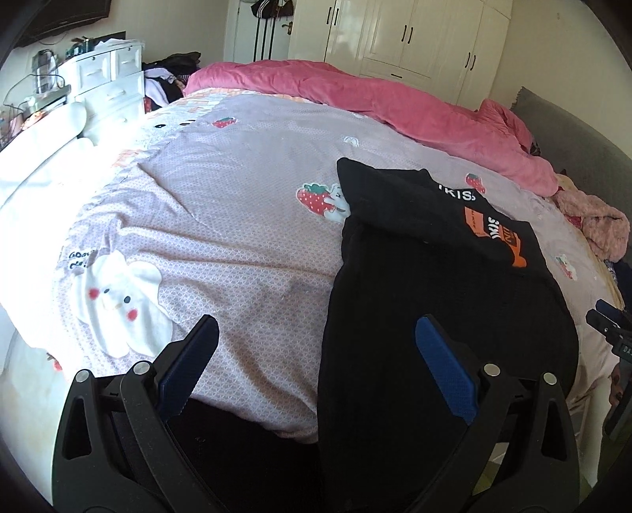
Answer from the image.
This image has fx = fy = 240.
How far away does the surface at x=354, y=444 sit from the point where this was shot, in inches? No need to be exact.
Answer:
5in
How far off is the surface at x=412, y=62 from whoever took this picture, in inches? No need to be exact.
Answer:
75in
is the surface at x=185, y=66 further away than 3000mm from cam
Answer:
No
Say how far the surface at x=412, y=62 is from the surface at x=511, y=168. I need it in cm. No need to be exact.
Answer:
233cm
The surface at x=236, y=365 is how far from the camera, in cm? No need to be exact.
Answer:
16cm
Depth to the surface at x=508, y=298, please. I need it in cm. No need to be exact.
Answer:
24cm
